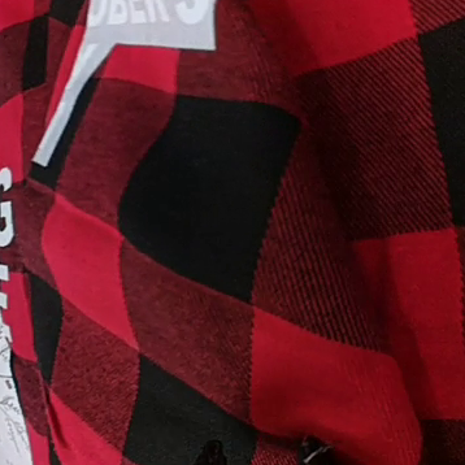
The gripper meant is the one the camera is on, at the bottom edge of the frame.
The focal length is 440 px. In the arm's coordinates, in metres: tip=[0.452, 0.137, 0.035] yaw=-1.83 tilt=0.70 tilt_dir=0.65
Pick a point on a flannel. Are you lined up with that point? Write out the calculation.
Flannel: pixel (353, 226)
Going straight down, the gripper lands at: (298, 427)
Offset right in the image ≈ 0.016 m
Offset up in the image ≈ 0.052 m
Image right, in the arm's axes = (cos(yaw), sin(yaw)) = (cos(-1.83), sin(-1.83)) = (-0.256, -0.967)
Image up, in the arm's axes = (-sin(yaw), cos(yaw)) = (0.967, -0.256)
Move = offset right × image right + offset up × image up = 0.016 × (-0.256, -0.967) + 0.052 × (0.967, -0.256) = (0.046, -0.029) m
Target = tip + move = (0.452, 0.137) + (0.046, -0.029) = (0.498, 0.108) m
Length of the move = √(0.046² + (-0.029)²) = 0.054 m
Lined up (within 0.02 m)? 0.054 ≥ 0.02, so no
